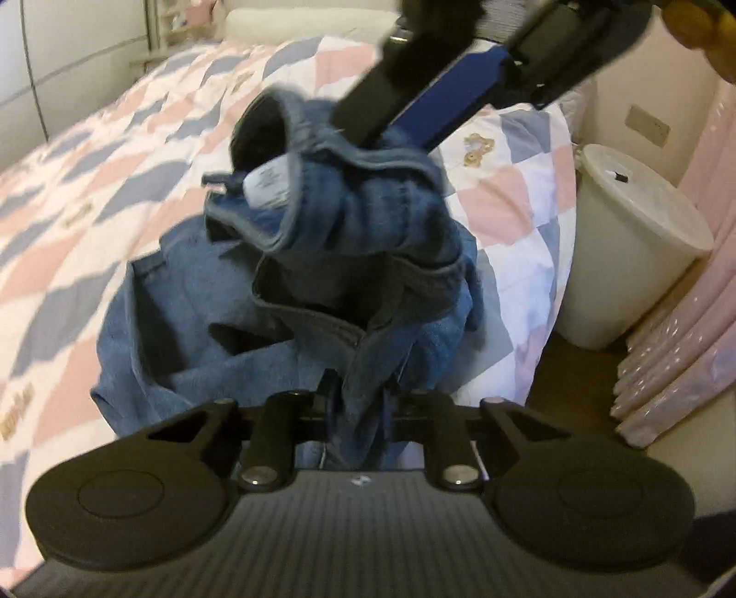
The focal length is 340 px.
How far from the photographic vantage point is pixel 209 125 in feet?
1.958

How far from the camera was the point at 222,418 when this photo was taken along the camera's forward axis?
3.19 inches

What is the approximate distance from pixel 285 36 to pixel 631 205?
1323mm

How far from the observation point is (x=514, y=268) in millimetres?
365

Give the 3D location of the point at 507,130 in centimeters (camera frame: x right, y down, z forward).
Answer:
(26.0, -29.7, 51.8)

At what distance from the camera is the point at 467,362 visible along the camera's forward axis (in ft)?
0.870

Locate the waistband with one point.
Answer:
(368, 155)

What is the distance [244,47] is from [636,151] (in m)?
1.402

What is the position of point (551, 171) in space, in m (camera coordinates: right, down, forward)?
(0.337, -0.221, 0.508)

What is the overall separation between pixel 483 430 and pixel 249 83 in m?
0.783

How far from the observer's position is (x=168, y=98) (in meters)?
0.752

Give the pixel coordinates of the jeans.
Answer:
(293,276)

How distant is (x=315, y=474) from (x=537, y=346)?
32.9 cm

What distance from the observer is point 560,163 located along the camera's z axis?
525mm

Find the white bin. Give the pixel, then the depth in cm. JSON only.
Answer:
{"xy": [631, 247], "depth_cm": 68.1}

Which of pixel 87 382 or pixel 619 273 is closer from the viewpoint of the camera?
pixel 87 382

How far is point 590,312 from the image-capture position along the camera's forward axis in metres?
0.885

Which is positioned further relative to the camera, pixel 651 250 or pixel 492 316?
pixel 651 250

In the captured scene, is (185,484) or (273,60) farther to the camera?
(273,60)

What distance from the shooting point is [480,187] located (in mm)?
474
